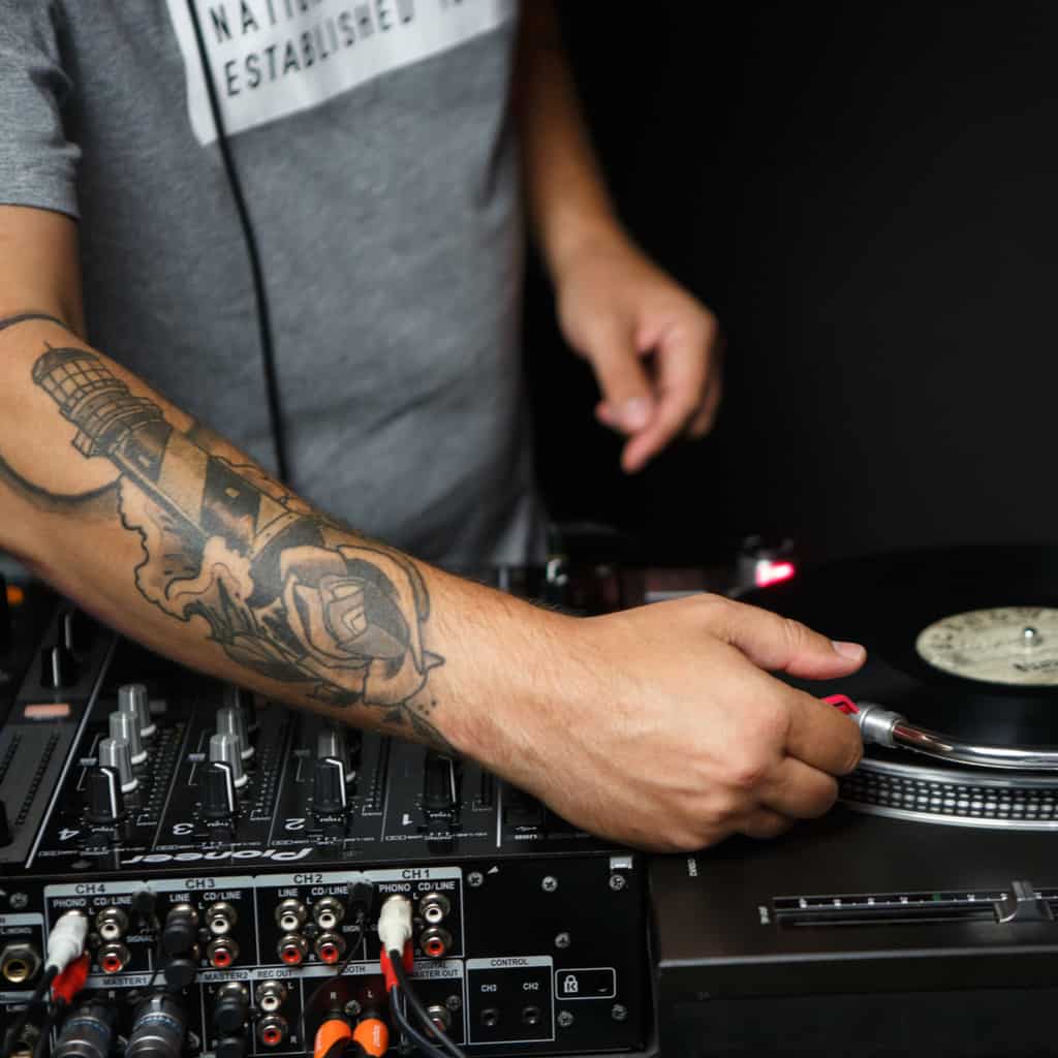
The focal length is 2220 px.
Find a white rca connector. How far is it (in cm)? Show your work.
Pixel: (67, 939)
Edges: (50, 968), (81, 911)
Apparent size = √((81 - 50)² + (968 - 911)²) = 65 px
True size ≈ 2.6 cm
Depth = focal length × true size / apparent size = 2220 × 2.6 / 65 = 88.8 cm
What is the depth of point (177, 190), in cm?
119.6
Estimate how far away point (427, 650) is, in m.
0.936
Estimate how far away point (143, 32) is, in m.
1.143
